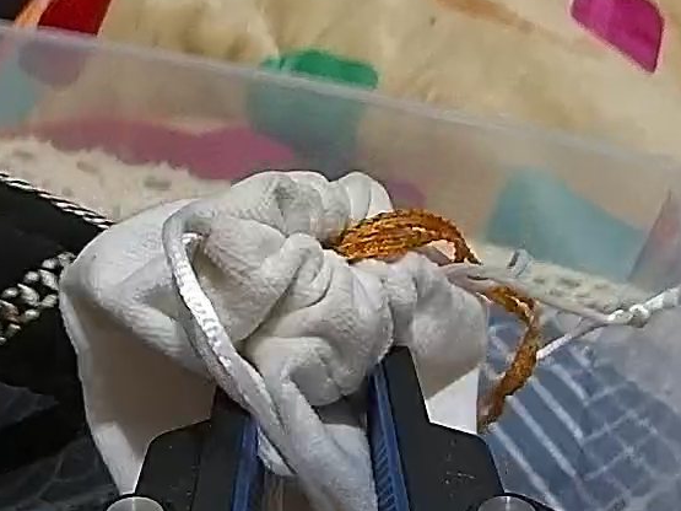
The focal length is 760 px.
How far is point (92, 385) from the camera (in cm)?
12.3
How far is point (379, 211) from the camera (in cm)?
13.4
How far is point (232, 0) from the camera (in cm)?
57.0
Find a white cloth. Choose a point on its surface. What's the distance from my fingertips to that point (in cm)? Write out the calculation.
Where the fingertips would meet: at (314, 398), depth: about 12.9 cm
White cloth: at (312, 318), depth: about 10.5 cm
Forward = object depth - fingertip depth = 10.5 - 12.9 = -2.4 cm
Right of the fingertips: about -0.1 cm
Down from the fingertips: about -1.8 cm
Straight-line distance = sqrt(forward^2 + right^2 + down^2) = sqrt((-2.4)^2 + (-0.1)^2 + (-1.8)^2) = 3.0 cm
